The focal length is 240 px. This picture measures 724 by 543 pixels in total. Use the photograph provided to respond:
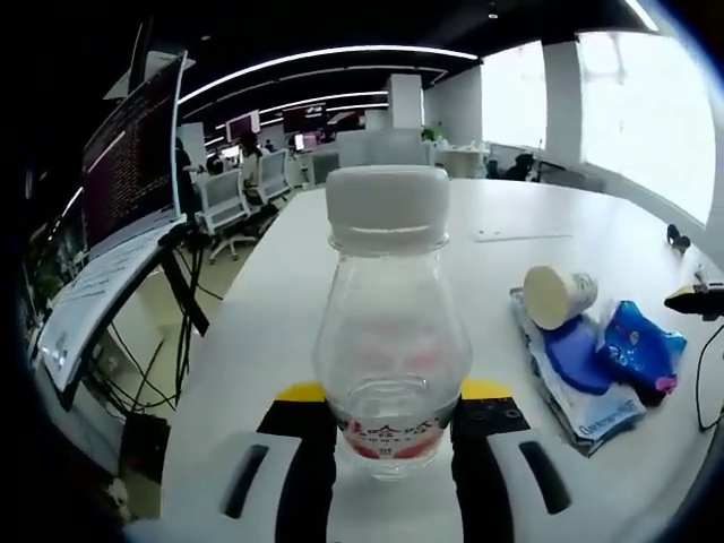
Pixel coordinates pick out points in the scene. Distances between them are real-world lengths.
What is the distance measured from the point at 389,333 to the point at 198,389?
10.18 inches

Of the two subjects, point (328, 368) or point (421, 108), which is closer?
point (328, 368)

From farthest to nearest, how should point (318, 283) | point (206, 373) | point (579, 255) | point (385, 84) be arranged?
1. point (385, 84)
2. point (579, 255)
3. point (318, 283)
4. point (206, 373)

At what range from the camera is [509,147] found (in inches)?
89.29

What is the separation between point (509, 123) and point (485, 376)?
4114 mm

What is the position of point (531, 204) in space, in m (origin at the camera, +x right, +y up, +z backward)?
(0.474, 0.244, -0.652)

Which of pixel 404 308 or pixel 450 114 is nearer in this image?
pixel 404 308

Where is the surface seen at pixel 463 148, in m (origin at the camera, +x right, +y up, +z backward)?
(1.104, 1.855, -2.929)

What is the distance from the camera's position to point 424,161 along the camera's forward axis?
3.675ft

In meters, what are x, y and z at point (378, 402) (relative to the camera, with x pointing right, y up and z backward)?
(-0.002, -0.037, -0.066)

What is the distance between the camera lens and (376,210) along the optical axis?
2.20 inches

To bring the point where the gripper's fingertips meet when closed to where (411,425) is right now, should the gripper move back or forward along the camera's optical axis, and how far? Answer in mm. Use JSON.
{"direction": "back", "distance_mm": 55}

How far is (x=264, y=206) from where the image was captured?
2.49m

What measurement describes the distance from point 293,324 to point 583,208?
1013mm

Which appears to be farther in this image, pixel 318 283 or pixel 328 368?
pixel 318 283

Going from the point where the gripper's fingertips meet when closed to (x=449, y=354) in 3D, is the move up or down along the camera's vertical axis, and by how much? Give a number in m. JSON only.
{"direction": "up", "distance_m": 0.027}

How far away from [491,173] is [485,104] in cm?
230.2

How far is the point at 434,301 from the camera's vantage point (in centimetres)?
6.6

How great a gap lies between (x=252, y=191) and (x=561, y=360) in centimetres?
269.7

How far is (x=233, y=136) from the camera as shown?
2.25 metres

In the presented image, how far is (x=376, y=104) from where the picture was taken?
4773 millimetres

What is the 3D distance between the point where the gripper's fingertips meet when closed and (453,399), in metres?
0.06

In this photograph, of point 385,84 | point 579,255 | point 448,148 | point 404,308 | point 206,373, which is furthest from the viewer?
point 385,84

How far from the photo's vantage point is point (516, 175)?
2150 millimetres

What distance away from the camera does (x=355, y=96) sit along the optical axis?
4.58m

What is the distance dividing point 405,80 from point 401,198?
6010 millimetres

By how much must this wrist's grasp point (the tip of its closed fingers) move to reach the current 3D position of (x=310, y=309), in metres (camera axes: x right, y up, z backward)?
(-0.092, 0.012, -0.167)
